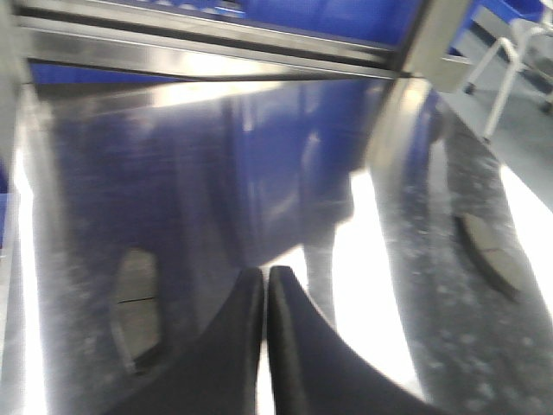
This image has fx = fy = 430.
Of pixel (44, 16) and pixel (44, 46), pixel (44, 16) is higher.
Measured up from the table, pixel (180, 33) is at 4.6 cm.
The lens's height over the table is 33.9 cm.
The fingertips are 23.4 cm off the table.
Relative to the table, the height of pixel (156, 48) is 4.3 cm.
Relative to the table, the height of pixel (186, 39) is 3.7 cm.
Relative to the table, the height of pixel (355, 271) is 0.0 cm.
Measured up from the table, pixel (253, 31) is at 5.2 cm.
